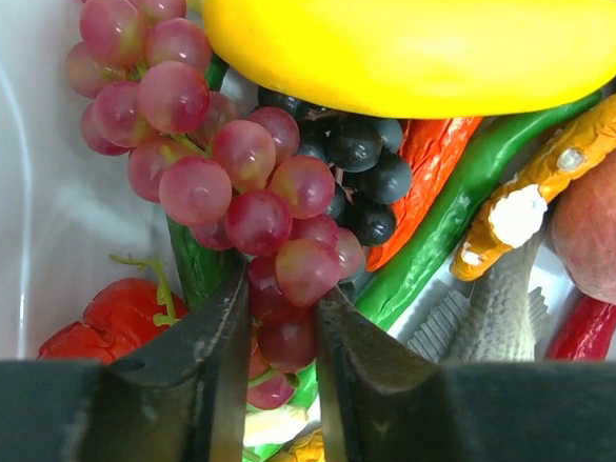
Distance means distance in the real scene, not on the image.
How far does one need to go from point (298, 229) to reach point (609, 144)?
0.12 m

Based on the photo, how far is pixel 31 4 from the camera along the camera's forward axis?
4.95 inches

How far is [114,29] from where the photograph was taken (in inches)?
4.44

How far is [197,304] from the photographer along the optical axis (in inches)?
6.57

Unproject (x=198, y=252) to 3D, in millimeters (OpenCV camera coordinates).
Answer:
(-39, 8, 162)

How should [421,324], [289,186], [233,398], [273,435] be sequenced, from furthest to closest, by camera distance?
[421,324] → [273,435] → [289,186] → [233,398]

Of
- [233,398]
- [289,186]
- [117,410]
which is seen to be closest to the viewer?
[117,410]

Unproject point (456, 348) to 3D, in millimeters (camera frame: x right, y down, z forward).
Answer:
(67, 53, 209)

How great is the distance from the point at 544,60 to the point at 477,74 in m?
0.02

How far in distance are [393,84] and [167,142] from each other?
0.06m

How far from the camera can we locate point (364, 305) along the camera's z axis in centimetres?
19.6

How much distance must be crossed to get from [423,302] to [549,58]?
11.8 centimetres

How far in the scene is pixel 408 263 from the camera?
0.19 meters

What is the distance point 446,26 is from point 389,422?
10.0 cm

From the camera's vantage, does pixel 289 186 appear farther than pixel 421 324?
No

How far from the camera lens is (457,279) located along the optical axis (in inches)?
8.27

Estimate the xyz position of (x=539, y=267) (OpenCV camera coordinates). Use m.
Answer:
(0.111, 0.018, 0.222)

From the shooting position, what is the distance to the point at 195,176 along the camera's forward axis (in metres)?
0.11

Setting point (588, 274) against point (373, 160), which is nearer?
point (373, 160)

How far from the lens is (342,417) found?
0.07 metres

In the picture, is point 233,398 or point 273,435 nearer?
point 233,398

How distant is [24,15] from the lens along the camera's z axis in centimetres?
12.6

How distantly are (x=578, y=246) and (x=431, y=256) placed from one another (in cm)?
5.7
